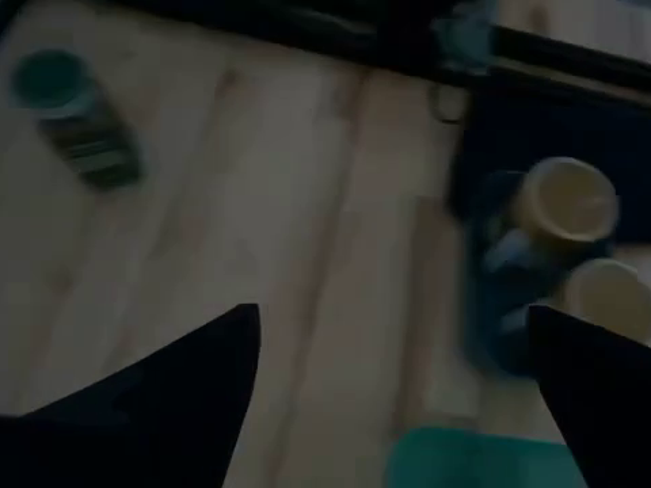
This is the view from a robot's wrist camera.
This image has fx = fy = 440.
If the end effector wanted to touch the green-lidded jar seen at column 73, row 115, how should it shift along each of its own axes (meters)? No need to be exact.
In the gripper's frame, the offset from the fingertips to the green-lidded jar seen at column 73, row 115 is 0.19 metres to the left, 0.04 metres up and 0.19 metres forward.
